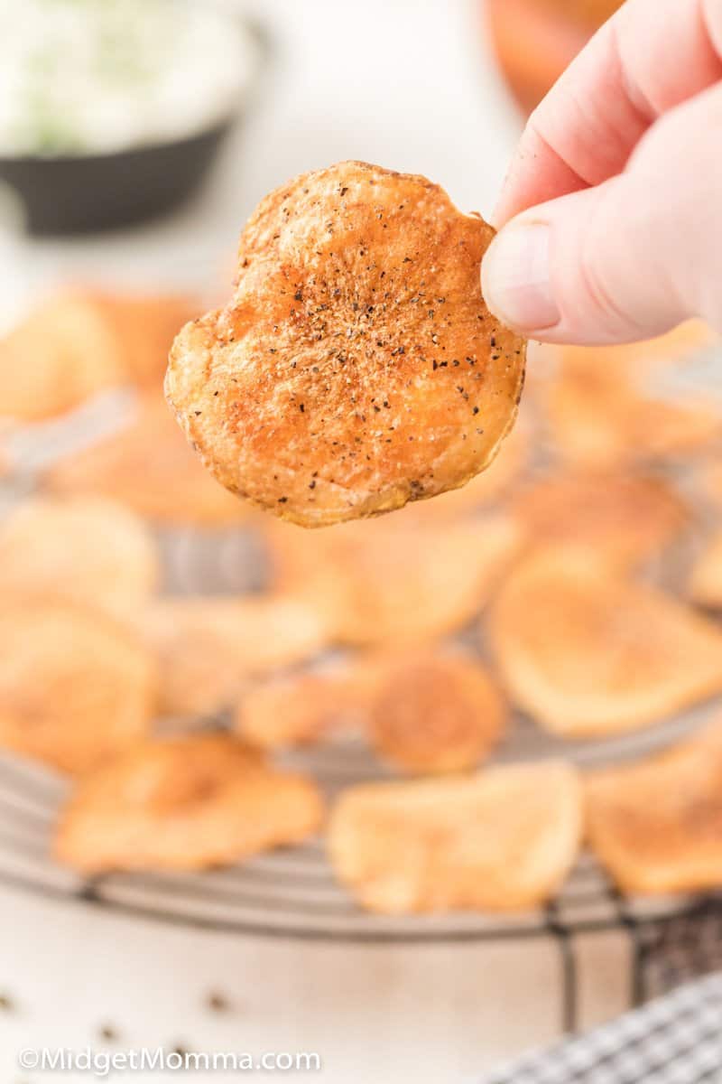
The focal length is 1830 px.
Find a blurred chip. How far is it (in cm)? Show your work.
Position in the image: (183, 808)
Edge pixels: (60, 823), (318, 792)
Apparent span = √((318 − 60)² + (823 − 792)²) = 260 px
Actual span ≈ 5.5 cm
Distance = focal length × actual span / apparent span = 1830 × 5.5 / 260 = 38.7 cm
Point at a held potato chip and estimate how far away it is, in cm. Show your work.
Position in the image: (351, 350)
Edge pixels: (270, 509), (432, 184)
Apparent span = √((432 − 270)² + (509 − 184)²) = 363 px
Actual span ≈ 5.0 cm
Distance = focal length × actual span / apparent span = 1830 × 5.0 / 363 = 25.2 cm
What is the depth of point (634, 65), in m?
0.25
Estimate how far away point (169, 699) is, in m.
0.42
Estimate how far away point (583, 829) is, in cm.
38.4
